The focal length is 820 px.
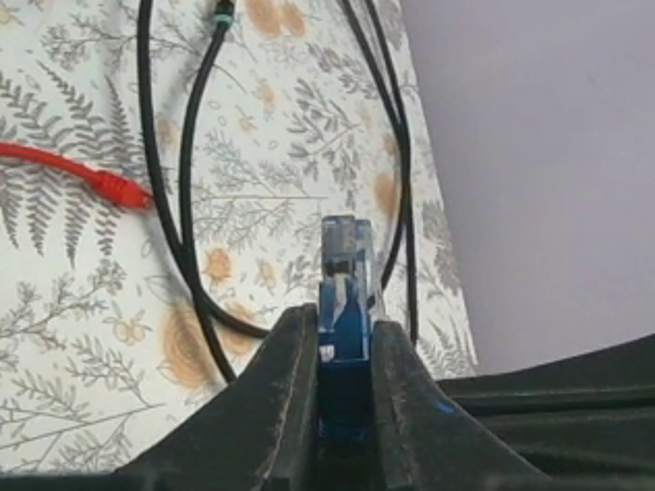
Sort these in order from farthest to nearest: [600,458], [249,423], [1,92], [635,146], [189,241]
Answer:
1. [635,146]
2. [189,241]
3. [1,92]
4. [600,458]
5. [249,423]

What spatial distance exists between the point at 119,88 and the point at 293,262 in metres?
0.162

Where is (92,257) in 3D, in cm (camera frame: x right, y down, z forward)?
(-11.3, 0.6, 39.4)

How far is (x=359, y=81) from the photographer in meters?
0.682

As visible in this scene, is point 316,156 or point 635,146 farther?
point 635,146

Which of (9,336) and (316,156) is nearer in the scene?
(9,336)

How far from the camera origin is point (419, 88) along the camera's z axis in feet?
2.715

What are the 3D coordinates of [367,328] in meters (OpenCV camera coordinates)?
(0.007, 0.014, 0.133)

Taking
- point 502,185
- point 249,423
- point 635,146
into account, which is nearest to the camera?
point 249,423

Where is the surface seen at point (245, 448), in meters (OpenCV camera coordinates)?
(-0.009, 0.021, 0.086)

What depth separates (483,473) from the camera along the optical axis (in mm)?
79

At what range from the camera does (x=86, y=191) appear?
0.402 meters

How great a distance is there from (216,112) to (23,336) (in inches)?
8.09

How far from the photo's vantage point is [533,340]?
2.482 feet

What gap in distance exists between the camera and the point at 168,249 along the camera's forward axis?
17.34 inches

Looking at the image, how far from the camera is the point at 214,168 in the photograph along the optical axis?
1.608 ft

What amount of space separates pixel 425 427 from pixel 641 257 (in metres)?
0.673

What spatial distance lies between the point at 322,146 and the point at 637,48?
1.057ft

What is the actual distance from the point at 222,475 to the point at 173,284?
0.365m

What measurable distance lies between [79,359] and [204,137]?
0.169 m

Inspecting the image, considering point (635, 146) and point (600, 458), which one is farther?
point (635, 146)

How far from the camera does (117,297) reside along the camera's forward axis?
1.315 ft

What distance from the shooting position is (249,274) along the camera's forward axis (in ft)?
1.621
